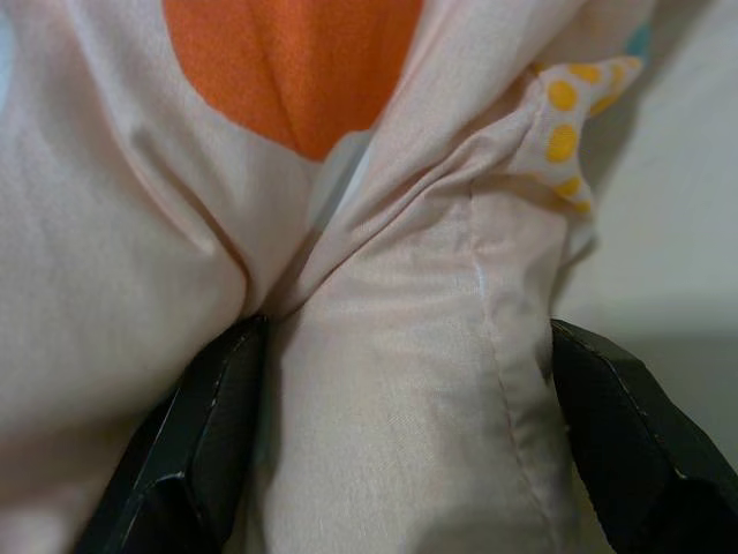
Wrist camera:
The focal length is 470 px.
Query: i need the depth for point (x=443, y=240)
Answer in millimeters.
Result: 93 mm
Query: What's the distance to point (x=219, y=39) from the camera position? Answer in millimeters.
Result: 72 mm
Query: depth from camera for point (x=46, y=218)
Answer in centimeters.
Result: 6.8 cm
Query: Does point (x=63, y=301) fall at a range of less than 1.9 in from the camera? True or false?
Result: false
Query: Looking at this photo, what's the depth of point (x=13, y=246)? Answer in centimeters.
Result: 6.7 cm
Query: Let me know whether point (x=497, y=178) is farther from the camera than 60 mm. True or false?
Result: true
